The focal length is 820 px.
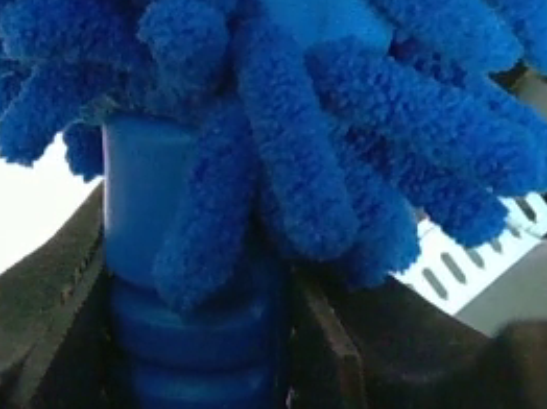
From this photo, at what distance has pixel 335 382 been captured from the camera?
2.97 inches

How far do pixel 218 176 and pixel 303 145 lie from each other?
0.01m

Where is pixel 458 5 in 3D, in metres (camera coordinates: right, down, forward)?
(0.020, -0.022, 0.089)

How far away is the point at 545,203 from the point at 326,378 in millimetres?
334

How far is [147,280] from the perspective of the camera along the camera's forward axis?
10.1cm

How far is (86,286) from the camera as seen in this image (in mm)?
94

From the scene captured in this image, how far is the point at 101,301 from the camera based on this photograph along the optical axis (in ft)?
0.33

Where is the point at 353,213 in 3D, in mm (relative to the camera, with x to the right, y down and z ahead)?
(9, 1, 91)

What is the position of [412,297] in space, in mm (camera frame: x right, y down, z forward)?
(15, 10, 95)

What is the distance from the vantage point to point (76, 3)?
0.296ft

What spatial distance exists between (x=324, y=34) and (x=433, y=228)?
11.69 inches

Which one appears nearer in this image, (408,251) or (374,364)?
(374,364)

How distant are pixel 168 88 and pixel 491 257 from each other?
0.32 metres

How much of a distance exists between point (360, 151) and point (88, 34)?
3.5cm

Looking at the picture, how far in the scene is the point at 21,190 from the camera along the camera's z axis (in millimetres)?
334

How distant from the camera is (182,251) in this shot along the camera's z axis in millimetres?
95

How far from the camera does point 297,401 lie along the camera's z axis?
0.10m

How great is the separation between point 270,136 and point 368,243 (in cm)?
1.9

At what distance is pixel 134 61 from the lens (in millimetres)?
93
